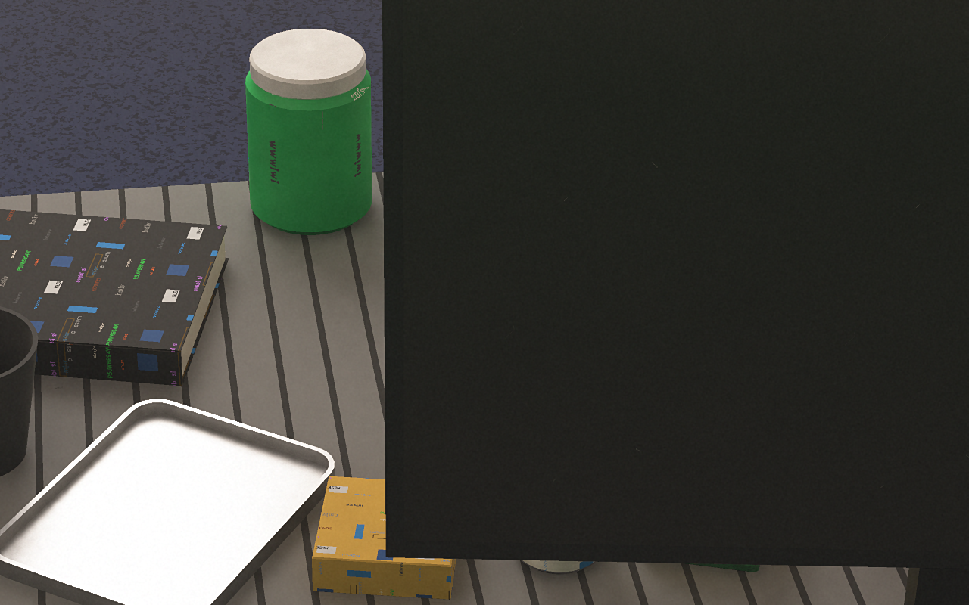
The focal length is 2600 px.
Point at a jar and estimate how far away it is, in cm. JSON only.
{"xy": [309, 131], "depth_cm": 173.7}
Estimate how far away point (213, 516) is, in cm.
152.2
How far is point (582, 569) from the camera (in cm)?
148.5
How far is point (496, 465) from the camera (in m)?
1.240
